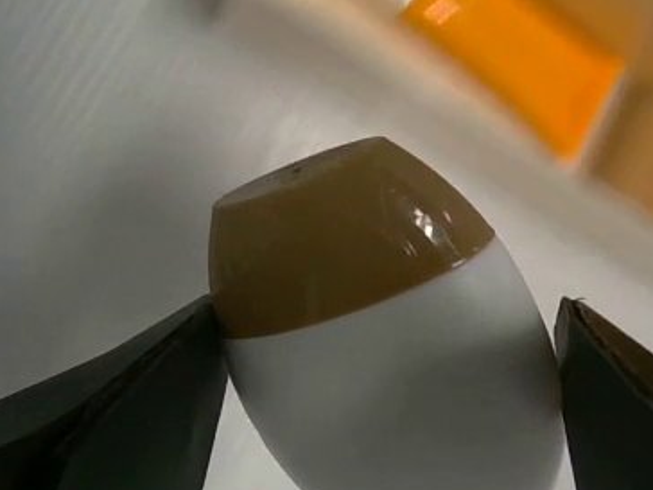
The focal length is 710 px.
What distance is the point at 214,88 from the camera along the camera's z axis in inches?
9.74

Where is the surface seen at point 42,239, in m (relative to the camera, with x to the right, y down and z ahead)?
(-0.090, -0.002, 0.240)

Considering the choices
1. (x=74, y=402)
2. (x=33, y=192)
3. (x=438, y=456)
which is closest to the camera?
(x=74, y=402)

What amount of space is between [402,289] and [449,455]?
0.099 ft

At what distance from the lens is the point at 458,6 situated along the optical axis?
25.1cm

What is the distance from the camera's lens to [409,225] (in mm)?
108

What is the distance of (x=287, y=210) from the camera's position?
0.110 metres

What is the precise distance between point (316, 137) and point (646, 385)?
180 mm

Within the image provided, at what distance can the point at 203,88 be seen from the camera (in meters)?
0.247

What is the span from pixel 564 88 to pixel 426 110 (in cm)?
7.1

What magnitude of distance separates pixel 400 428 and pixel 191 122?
0.161 meters

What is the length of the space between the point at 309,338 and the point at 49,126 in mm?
161

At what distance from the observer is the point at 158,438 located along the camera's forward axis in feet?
0.372

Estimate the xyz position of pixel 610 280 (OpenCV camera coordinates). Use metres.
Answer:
(0.122, 0.015, 0.289)

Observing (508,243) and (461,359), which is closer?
(461,359)

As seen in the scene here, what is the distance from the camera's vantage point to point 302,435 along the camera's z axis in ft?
0.388

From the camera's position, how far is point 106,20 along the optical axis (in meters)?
0.238

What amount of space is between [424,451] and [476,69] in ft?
0.594

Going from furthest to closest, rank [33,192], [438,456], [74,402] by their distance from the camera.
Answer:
1. [33,192]
2. [438,456]
3. [74,402]

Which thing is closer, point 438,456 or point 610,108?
point 438,456

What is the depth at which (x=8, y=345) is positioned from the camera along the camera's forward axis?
24.0cm

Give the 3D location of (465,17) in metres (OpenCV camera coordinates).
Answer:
(0.051, -0.084, 0.253)

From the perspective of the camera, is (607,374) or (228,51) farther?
(228,51)
